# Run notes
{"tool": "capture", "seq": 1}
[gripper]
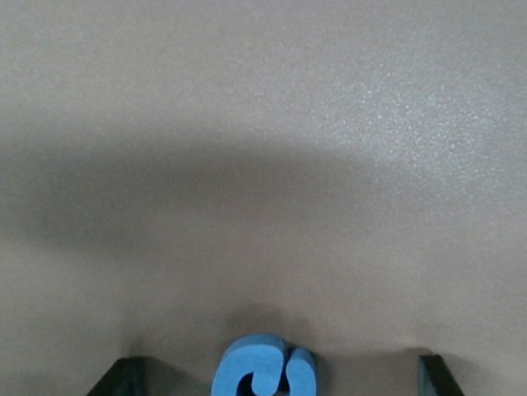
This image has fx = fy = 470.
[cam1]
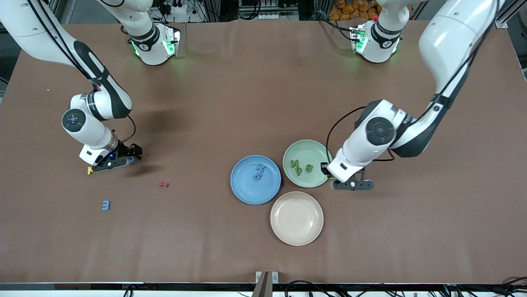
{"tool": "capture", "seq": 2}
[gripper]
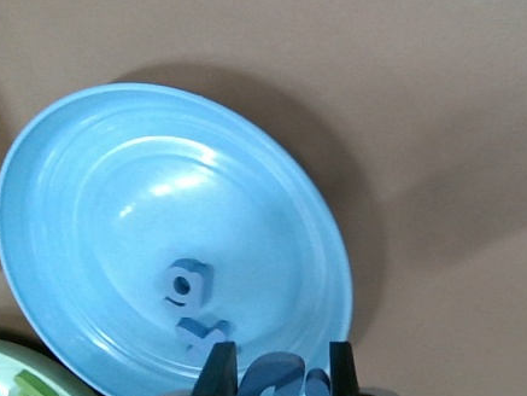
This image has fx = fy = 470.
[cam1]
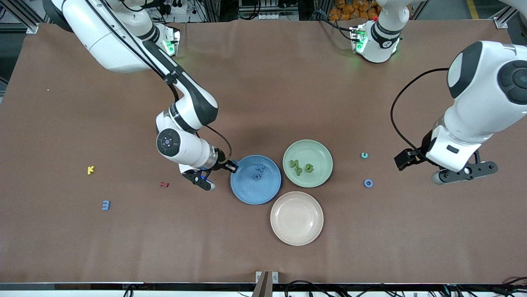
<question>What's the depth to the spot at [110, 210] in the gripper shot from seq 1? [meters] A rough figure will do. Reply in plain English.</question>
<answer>Estimated at 0.14 metres.</answer>
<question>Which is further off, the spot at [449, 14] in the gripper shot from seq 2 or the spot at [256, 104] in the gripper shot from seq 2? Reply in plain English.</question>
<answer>The spot at [256, 104] in the gripper shot from seq 2 is the more distant one.</answer>
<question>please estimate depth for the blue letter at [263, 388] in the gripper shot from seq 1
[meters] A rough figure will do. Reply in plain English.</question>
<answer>The depth is 0.14 metres.</answer>
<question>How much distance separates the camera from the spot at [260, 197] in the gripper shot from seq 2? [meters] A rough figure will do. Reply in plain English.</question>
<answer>I'd estimate 0.23 metres.</answer>
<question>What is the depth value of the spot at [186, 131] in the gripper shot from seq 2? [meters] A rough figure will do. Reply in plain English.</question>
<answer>It's about 0.23 metres away.</answer>
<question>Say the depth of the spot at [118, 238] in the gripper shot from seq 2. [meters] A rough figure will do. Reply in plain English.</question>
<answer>Its depth is about 0.27 metres.</answer>
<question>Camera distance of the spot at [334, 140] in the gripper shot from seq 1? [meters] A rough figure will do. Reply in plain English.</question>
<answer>Roughly 0.14 metres from the viewpoint.</answer>
